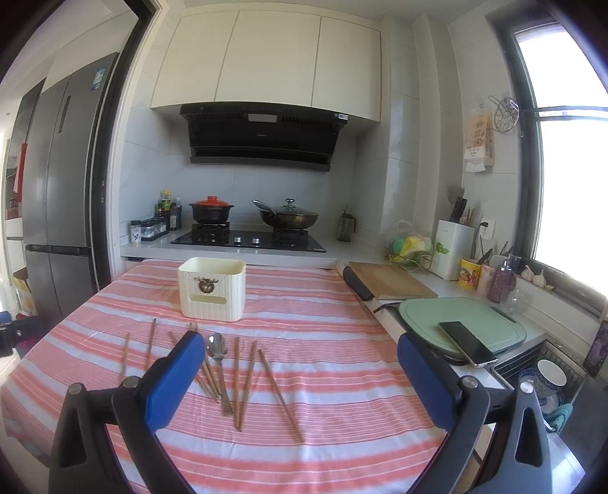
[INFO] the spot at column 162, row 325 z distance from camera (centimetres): 47
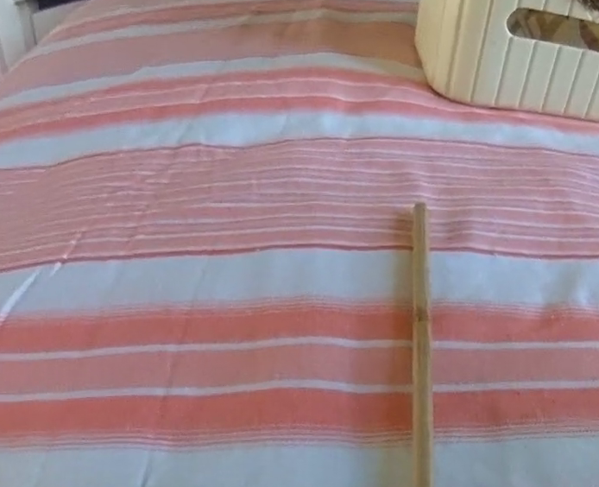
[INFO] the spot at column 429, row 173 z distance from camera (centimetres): 24
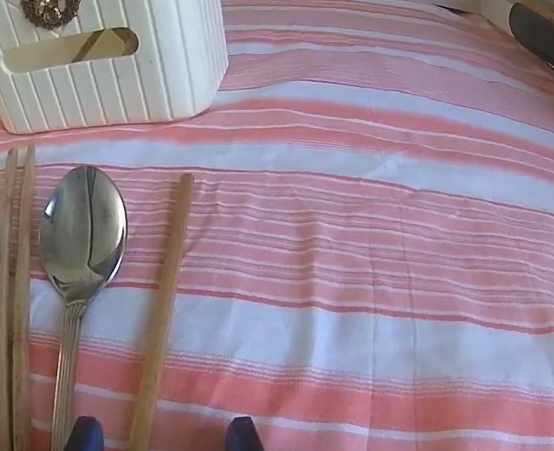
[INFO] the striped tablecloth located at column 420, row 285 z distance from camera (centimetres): 16
